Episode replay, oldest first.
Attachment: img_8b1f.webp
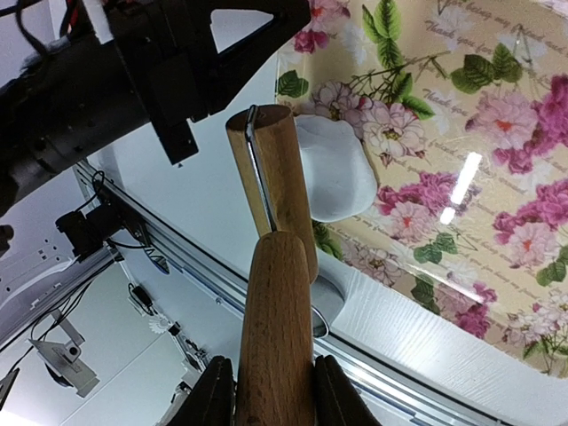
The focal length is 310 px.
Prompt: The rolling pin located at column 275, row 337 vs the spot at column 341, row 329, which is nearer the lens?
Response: The rolling pin located at column 275, row 337, I think.

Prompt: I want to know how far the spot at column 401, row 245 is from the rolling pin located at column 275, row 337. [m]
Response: Approximately 0.148 meters.

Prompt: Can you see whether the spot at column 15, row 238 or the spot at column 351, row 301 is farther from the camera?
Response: I'd go with the spot at column 15, row 238.

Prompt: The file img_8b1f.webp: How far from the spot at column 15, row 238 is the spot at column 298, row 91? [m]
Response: They're about 0.686 meters apart.

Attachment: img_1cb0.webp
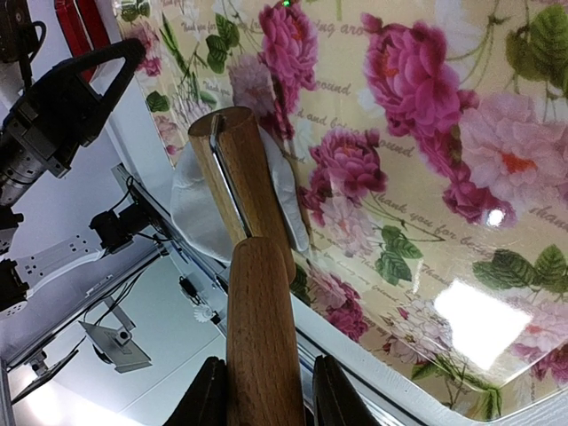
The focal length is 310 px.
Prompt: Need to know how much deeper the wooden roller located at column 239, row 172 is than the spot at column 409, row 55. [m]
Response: 0.055 meters, approximately.

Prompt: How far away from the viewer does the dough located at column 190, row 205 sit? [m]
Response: 0.157 meters from the camera.

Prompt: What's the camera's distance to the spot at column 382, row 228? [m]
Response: Its depth is about 0.119 meters.

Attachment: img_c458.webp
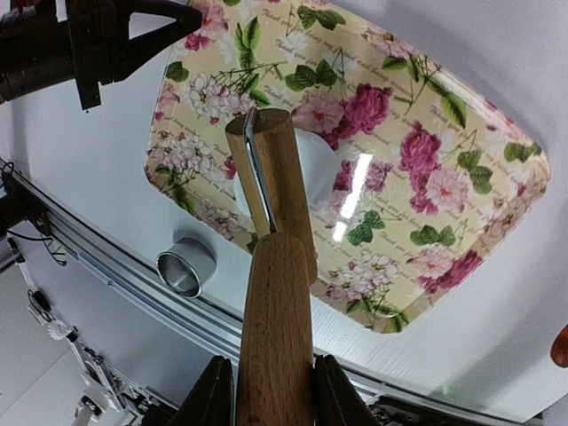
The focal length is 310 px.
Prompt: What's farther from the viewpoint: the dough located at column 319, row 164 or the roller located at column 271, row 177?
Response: the dough

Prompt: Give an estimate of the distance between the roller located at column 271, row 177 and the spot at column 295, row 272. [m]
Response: The distance is about 0.040 meters.

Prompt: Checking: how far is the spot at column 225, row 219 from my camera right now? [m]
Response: The depth is 0.290 meters.

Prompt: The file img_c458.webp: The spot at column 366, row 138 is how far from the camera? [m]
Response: 0.208 meters, roughly.

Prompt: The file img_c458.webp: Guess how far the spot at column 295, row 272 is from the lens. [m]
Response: About 0.115 meters.

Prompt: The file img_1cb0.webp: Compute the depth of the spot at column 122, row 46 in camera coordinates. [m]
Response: 0.180 meters.

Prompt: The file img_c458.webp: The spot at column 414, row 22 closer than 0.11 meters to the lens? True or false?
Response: False.

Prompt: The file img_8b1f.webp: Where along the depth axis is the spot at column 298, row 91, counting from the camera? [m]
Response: Looks like 0.186 meters.

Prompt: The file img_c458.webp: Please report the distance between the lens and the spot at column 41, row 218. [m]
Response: The depth is 0.447 meters.

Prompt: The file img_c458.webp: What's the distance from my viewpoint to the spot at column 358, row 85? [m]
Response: I'd estimate 0.193 meters.

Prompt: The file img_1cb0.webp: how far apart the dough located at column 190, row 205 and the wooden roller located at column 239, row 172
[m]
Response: 0.047 meters or so.

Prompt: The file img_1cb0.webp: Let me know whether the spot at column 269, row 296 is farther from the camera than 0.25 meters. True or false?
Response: False.

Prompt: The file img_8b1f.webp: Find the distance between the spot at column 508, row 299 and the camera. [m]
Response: Depth: 0.167 meters.

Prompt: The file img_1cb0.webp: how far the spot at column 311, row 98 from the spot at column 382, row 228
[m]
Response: They're about 0.058 meters apart.

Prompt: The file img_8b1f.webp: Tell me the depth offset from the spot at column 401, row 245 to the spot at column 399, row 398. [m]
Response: The gap is 0.095 meters.

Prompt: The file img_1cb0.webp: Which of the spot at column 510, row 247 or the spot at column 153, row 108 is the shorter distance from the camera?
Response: The spot at column 510, row 247 is closer to the camera.

